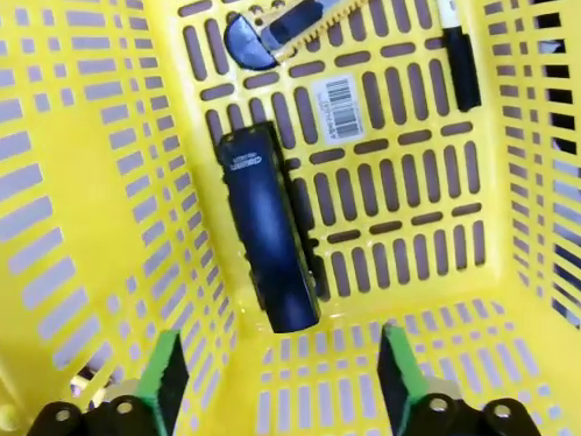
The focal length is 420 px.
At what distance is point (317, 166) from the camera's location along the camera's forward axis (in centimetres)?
25.5

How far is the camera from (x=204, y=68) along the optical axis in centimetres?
23.9

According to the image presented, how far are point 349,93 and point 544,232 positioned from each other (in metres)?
0.140

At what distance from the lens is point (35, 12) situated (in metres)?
0.127

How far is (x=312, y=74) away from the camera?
0.238m

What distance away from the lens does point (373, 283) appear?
28.2 centimetres

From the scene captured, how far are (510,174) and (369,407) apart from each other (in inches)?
6.35

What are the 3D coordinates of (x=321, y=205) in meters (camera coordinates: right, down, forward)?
(0.020, -0.008, 0.265)

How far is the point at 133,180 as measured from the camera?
18.8cm

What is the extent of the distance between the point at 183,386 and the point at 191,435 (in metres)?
0.087

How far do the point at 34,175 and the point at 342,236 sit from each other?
0.626 ft

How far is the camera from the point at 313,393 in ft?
0.759

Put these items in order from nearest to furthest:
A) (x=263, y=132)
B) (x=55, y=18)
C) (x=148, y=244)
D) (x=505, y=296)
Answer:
1. (x=55, y=18)
2. (x=148, y=244)
3. (x=263, y=132)
4. (x=505, y=296)

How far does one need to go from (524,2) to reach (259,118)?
163mm

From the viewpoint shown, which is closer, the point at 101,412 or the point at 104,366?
the point at 101,412

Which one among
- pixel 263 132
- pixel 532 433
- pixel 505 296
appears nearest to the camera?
pixel 532 433

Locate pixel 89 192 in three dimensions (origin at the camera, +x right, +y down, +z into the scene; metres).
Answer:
(-0.079, -0.010, 0.154)

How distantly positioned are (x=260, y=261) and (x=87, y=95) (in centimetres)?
13.4

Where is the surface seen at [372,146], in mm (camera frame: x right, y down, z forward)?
(49, -43, 251)

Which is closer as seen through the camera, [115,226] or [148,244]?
[115,226]

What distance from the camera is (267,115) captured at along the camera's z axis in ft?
0.806

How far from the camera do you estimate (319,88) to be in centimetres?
23.9

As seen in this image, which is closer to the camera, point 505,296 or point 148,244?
point 148,244
